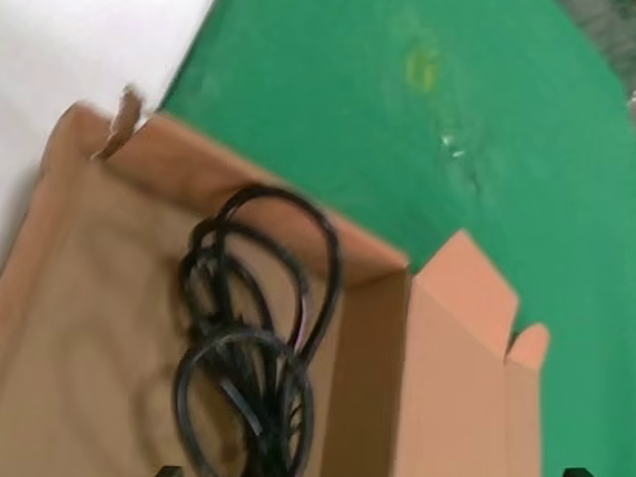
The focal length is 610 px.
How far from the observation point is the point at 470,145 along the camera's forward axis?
537 millimetres

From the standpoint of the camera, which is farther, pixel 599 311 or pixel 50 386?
pixel 599 311

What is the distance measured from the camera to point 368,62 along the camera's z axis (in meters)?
0.470

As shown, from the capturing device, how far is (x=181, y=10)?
0.373m

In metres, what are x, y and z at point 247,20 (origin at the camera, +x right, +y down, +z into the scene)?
(-0.046, -0.143, 0.397)

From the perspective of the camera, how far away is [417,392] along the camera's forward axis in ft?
1.132

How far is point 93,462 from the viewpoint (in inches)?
10.42

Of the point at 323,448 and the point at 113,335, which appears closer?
the point at 113,335

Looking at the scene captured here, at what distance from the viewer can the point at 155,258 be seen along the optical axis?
308 mm

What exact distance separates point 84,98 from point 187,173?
0.239 ft

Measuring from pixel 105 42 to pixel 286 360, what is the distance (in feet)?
0.662

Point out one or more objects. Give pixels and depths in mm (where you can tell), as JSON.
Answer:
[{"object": "cord", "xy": [257, 377]}, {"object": "box floor", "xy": [64, 331], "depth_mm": 271}]

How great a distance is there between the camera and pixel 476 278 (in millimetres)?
420

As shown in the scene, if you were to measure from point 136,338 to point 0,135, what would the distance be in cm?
11.5

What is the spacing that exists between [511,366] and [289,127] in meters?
0.265

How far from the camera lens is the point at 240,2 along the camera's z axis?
0.397m

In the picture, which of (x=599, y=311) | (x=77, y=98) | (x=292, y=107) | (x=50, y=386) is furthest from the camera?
(x=599, y=311)

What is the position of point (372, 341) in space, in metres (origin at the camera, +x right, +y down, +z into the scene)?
(0.032, 0.061, 0.356)
